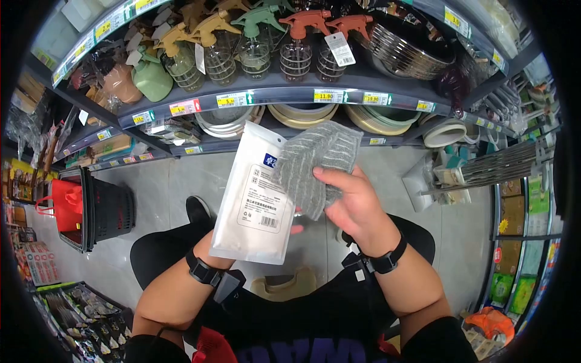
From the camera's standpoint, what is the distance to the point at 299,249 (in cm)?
85.2

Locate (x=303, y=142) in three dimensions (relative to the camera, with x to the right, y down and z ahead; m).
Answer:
(0.026, -0.046, 0.270)

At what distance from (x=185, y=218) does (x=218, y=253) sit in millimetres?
741

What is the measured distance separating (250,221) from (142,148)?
777 mm

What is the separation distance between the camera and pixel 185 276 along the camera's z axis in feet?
0.794

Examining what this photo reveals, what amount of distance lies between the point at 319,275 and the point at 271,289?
298mm

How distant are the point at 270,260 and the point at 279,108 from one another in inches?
19.75

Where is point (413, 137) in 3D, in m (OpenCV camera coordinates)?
(0.682, -0.194, 0.810)

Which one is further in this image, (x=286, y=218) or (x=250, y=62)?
(x=250, y=62)

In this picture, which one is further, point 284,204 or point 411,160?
point 411,160

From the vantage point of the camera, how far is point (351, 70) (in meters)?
0.412

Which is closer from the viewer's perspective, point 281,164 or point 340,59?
point 281,164

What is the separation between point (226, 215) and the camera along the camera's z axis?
243 millimetres

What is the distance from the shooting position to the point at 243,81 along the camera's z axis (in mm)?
428

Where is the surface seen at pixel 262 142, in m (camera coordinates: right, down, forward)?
(-0.037, -0.052, 0.296)

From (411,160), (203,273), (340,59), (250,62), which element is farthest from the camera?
(411,160)

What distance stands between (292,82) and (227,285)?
459 mm

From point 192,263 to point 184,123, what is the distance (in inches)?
22.10

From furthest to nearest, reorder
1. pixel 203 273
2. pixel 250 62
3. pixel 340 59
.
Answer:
pixel 250 62 → pixel 340 59 → pixel 203 273

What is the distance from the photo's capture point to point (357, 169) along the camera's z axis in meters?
0.271

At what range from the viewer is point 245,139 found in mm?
274

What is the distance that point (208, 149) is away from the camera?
78.6cm

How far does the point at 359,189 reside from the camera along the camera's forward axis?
0.226m
